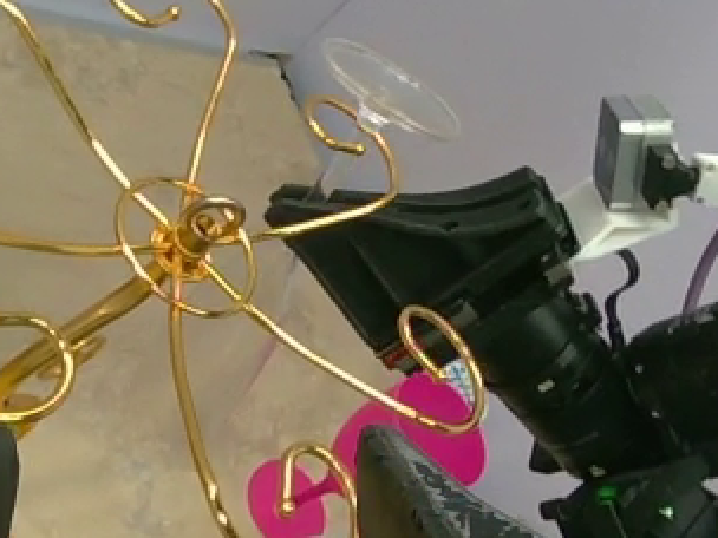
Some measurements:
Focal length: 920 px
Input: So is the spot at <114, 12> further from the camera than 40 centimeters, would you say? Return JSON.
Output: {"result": true}
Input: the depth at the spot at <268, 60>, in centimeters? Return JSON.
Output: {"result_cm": 103.5}
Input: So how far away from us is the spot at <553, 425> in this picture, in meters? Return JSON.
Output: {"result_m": 0.441}
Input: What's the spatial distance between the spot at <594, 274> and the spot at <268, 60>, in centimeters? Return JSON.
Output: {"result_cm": 43.5}
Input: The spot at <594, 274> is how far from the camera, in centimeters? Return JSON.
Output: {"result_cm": 84.4}
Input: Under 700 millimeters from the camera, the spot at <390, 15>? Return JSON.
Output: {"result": false}
